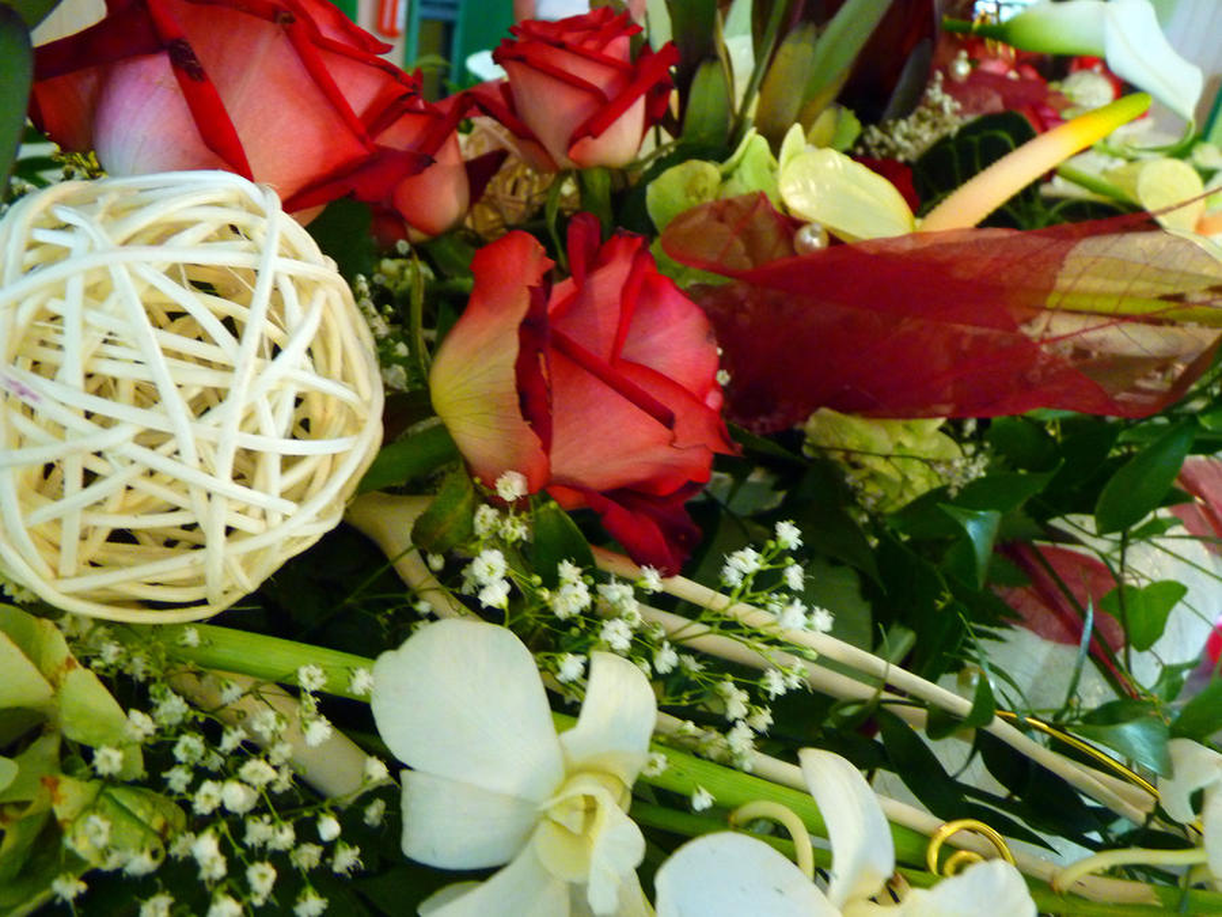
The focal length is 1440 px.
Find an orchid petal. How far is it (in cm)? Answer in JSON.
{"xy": [469, 709], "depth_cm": 24.6}
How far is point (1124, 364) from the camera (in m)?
0.343
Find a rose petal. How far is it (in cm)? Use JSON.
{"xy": [492, 363], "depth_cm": 27.0}
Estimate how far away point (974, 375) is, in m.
0.341
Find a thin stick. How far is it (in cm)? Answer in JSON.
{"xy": [887, 678], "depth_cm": 29.2}
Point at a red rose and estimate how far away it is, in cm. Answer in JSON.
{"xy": [588, 386], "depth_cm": 26.8}
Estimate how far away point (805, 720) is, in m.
0.314
